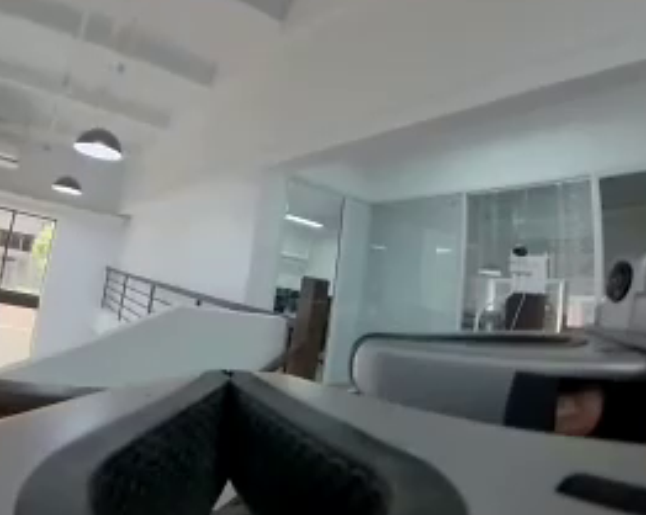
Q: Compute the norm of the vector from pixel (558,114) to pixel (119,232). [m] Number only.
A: 6.14
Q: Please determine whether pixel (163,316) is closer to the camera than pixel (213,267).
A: yes
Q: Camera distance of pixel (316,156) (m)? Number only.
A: 2.79
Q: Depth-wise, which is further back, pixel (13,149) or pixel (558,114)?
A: pixel (13,149)
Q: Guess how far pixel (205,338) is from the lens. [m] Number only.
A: 2.13
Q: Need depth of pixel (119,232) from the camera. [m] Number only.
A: 5.67
